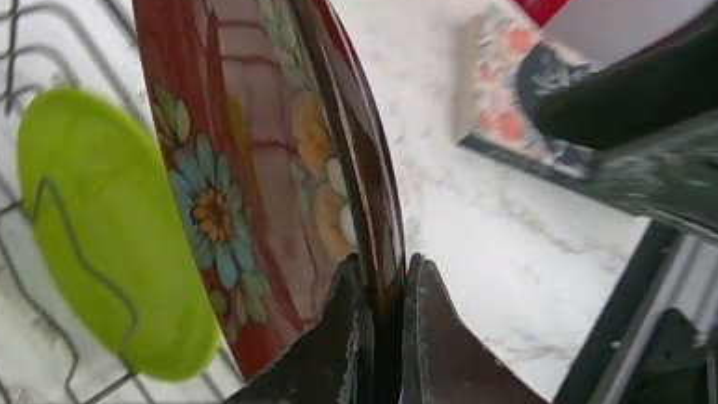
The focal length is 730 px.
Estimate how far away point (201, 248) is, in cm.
20.8
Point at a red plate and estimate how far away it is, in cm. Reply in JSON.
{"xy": [272, 144], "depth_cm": 15.4}
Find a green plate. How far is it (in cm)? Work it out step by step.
Pixel: (99, 161)
Edges: (60, 88), (158, 377)
Size in pixels = √((158 - 60)² + (377 - 88)²) = 305 px
Physical size ≈ 14.4 cm
Distance = focal length × physical size / size in pixels = 730 × 14.4 / 305 = 34.5 cm
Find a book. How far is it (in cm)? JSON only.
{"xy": [512, 64], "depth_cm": 62.3}
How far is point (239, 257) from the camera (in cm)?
18.9
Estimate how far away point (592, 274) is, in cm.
60.5
